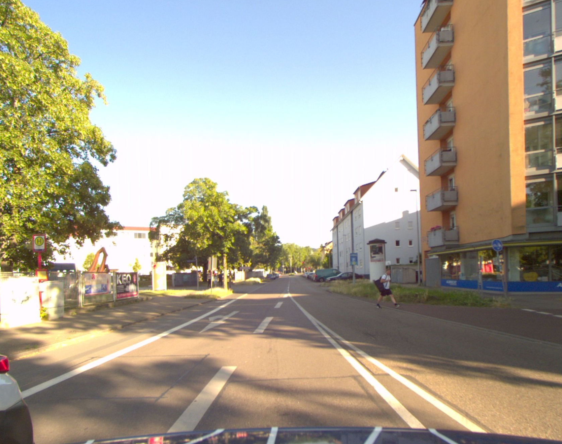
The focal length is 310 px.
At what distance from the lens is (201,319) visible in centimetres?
1172

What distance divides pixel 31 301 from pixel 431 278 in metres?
26.4

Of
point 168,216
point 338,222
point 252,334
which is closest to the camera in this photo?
point 252,334

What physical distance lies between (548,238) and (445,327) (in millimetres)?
10283

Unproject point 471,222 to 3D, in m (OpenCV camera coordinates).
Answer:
(12.17, 0.16, 20.23)

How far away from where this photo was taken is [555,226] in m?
15.1

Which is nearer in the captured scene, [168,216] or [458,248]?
[458,248]

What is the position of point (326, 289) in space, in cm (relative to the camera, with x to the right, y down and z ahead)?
(402, 614, 2684)

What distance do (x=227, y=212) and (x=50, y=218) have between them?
12.9m

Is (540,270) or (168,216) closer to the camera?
(540,270)

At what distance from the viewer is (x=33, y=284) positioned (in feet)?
33.1

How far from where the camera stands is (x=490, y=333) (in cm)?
794

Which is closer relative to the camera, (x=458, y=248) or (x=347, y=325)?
(x=347, y=325)

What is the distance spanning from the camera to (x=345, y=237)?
64677 millimetres

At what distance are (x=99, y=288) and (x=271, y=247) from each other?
51.3 m

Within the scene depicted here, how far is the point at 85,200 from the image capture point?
14335 mm

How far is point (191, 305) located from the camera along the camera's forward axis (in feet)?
54.0

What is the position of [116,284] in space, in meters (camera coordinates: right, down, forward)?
(-8.75, 3.33, 15.69)

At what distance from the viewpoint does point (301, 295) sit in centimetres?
2159

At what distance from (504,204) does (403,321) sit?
450 inches

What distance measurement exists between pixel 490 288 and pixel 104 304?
837 inches

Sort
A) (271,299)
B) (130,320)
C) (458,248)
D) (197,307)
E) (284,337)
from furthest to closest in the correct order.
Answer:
(458,248), (271,299), (197,307), (130,320), (284,337)

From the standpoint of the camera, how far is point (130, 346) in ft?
24.0
